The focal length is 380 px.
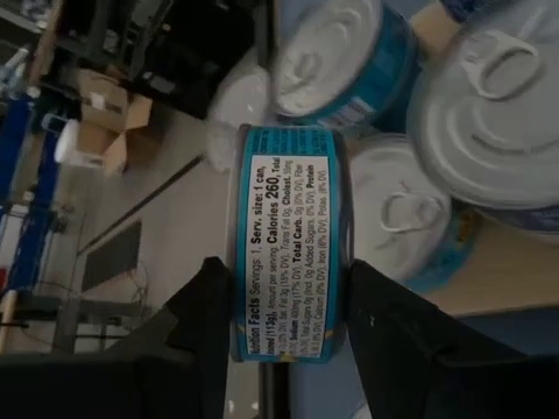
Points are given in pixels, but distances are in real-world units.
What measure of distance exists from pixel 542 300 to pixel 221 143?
0.22 meters

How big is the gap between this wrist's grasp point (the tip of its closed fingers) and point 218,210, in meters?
2.05

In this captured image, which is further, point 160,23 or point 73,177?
point 73,177

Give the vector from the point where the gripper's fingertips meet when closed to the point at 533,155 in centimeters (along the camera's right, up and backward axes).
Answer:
(7.8, 3.8, -1.7)

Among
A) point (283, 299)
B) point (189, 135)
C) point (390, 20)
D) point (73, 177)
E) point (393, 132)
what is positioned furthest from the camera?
point (73, 177)

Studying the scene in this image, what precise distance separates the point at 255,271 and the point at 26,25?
461.5 cm

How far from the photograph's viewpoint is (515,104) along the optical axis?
0.14 meters

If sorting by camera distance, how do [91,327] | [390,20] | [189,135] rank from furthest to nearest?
[189,135] → [91,327] → [390,20]

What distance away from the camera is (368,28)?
0.658 feet

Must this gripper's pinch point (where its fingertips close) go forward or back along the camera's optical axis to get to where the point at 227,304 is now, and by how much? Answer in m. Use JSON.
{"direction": "back", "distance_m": 0.034}

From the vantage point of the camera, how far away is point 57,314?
217.3 cm

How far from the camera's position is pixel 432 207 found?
0.18 metres

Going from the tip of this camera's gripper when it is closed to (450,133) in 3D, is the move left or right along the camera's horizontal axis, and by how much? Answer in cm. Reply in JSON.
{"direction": "right", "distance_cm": 6.3}

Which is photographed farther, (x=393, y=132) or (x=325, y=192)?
(x=393, y=132)

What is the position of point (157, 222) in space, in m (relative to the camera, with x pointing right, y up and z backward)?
(-0.900, -0.099, -2.749)

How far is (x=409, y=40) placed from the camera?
211 millimetres

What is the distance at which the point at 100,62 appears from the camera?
3.10m

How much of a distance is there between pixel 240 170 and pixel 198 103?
262.3 centimetres

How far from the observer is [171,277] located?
236.3 centimetres

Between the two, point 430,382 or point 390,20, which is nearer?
point 430,382

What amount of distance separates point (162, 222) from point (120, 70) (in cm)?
142.9

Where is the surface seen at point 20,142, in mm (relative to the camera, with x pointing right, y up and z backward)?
(-3053, 789, -4291)

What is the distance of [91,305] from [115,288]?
748mm

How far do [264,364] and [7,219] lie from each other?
16.539 feet

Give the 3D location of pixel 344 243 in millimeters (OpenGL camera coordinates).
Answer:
(17, -9, -99)

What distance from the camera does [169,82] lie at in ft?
7.92

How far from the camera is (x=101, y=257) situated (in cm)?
352.6
